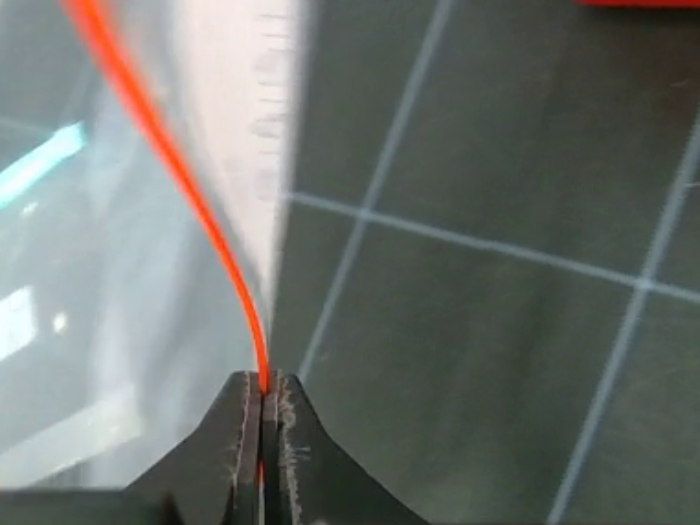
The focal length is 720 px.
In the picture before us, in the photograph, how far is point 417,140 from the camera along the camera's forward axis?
29.6 centimetres

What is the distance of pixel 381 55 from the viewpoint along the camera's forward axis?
0.315 m

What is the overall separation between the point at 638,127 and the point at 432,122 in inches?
2.98

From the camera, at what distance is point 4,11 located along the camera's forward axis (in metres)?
0.460

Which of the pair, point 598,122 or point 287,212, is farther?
point 287,212

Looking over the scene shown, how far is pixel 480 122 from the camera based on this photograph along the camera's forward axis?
11.27 inches

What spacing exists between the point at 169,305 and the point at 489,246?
0.492 feet

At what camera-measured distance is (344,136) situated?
0.313 metres

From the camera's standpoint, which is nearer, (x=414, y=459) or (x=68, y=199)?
(x=414, y=459)

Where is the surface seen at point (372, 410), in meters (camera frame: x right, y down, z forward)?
(0.008, 0.056, 0.273)

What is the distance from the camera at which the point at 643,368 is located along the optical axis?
0.237 metres

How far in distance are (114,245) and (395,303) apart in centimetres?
15.9

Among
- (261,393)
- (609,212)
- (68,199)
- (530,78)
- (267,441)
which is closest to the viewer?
(267,441)

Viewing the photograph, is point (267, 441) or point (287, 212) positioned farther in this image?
point (287, 212)

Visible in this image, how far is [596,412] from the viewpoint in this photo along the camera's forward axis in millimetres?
239

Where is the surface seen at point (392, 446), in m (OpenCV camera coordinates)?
(0.015, 0.068, 0.266)

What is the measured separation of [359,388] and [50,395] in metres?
0.173

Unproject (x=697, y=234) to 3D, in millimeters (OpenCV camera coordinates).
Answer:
(110, -9, 241)

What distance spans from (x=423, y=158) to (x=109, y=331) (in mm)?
172

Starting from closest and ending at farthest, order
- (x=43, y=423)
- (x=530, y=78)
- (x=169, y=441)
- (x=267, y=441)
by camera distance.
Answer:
(x=267, y=441) → (x=530, y=78) → (x=169, y=441) → (x=43, y=423)

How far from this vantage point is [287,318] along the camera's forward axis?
0.987 feet

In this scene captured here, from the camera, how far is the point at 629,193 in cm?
25.4

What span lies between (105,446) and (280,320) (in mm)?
109
